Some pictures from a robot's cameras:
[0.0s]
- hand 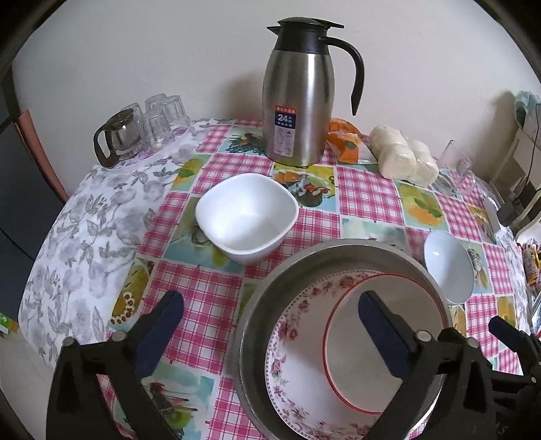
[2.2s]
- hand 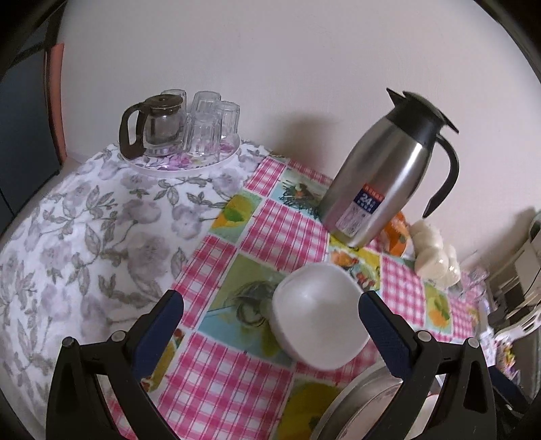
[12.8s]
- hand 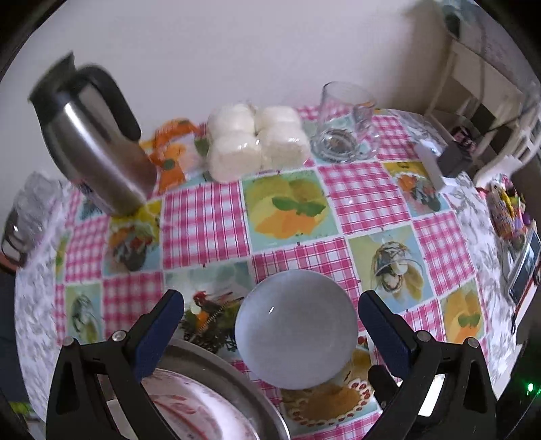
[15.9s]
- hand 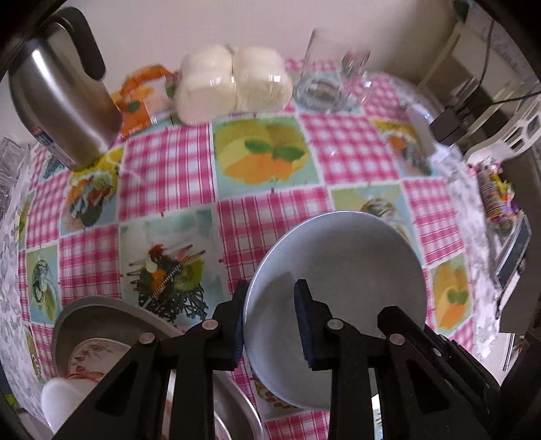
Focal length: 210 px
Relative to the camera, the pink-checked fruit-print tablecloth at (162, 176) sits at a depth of 21.1 cm.
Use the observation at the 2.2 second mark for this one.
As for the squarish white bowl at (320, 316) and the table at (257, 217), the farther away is the table.
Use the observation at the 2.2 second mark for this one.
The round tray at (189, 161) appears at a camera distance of 34.2 cm.
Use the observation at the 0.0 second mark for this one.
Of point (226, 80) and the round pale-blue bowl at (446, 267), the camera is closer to the round pale-blue bowl at (446, 267).
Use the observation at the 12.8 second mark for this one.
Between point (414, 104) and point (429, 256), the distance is 46.8 cm.
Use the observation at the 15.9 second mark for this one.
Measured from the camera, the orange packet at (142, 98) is 19.4 cm away.
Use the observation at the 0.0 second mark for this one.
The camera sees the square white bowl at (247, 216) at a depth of 30.0 cm.
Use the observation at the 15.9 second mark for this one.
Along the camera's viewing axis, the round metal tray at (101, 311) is 11.7 cm out.
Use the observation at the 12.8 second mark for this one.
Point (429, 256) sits 24.1 cm from the camera.
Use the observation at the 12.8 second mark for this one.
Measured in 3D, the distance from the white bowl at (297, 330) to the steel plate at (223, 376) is 8.6 cm.
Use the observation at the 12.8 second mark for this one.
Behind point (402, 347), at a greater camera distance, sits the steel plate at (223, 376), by 8.6 cm.
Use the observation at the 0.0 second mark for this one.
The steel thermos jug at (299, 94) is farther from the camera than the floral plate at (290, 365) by 10.0 cm.
